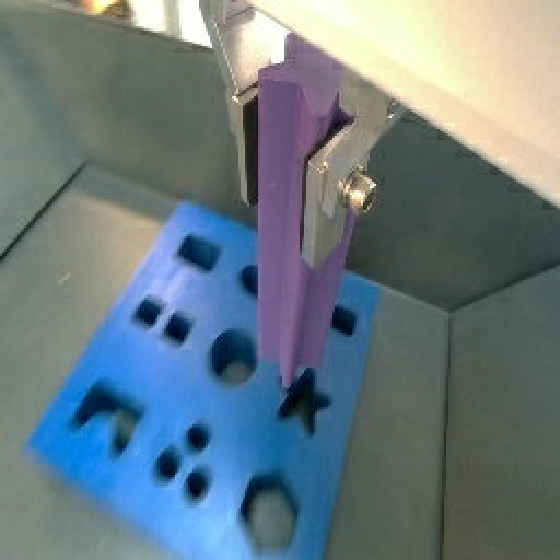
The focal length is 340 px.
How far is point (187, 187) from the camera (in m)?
0.442
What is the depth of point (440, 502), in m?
0.297
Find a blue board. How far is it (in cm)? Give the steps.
Pixel: (169, 416)
Edges: (94, 339), (344, 450)
Size in the image = √((344 − 94)² + (450 − 339)²) = 274 px
Actual size ≈ 22.7 cm
Distance from the camera = focal length × actual size / size in the image = 340 × 22.7 / 274 = 28.2 cm
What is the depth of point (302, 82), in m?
0.119
